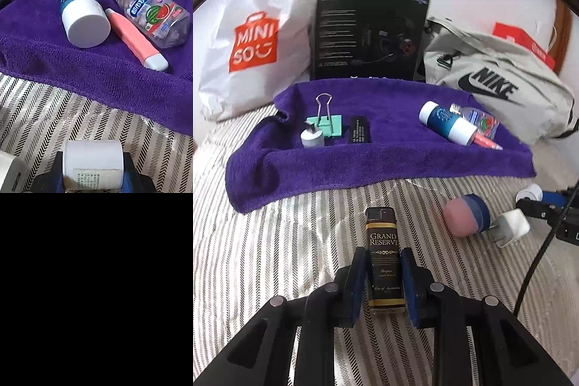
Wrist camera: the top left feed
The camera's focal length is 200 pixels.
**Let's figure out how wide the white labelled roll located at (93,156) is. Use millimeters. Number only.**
30

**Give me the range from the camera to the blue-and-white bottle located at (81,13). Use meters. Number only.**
0.143

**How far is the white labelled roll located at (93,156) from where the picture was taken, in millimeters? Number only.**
100

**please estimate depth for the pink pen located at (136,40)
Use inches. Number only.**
6.3

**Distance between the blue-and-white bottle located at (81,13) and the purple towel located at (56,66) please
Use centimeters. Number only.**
4.8

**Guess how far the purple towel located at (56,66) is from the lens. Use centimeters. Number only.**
13.2

